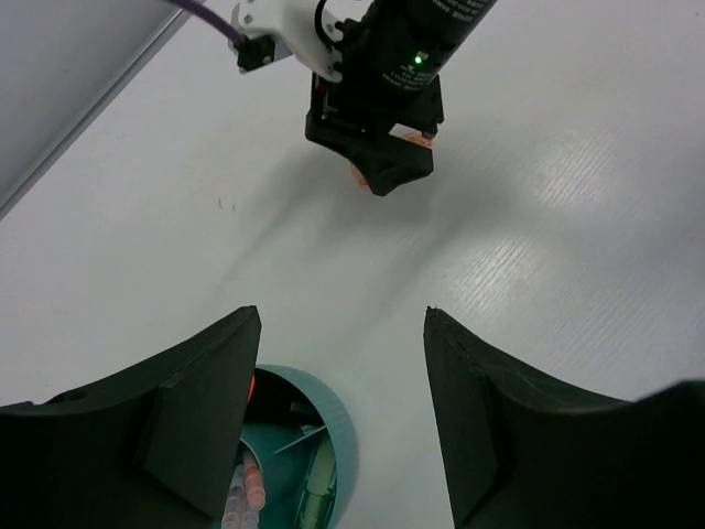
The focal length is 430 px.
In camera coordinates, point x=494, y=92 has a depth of 42.2 cm.
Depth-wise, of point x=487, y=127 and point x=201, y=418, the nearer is point x=201, y=418.
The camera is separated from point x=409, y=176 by 35.4 cm.
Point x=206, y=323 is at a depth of 43.1 cm.
